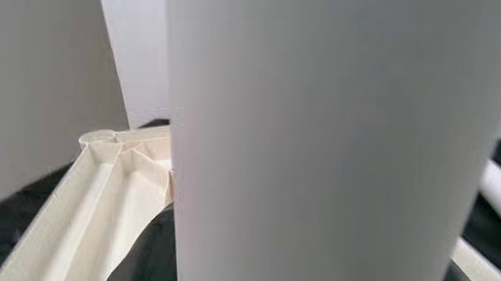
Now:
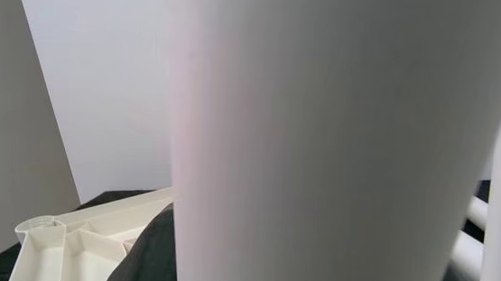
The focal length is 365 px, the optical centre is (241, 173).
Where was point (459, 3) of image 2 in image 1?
out of view
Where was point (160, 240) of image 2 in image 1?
on the gripper
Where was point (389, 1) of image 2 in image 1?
out of view
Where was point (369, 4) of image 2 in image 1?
out of view
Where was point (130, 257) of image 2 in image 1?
on the gripper
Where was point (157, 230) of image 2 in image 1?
on the gripper
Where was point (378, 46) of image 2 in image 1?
out of view
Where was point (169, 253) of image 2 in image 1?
on the gripper
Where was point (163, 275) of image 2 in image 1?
on the gripper
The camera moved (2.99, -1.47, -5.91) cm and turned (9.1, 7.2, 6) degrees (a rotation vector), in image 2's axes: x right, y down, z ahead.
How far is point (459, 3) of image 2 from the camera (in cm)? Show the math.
Same point in image 1: out of view, so can't triangulate
Depth ≈ 4.2 cm
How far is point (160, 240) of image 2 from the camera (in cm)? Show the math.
Same point in image 1: it moves with the camera, so can't triangulate
Depth ≈ 7.0 cm
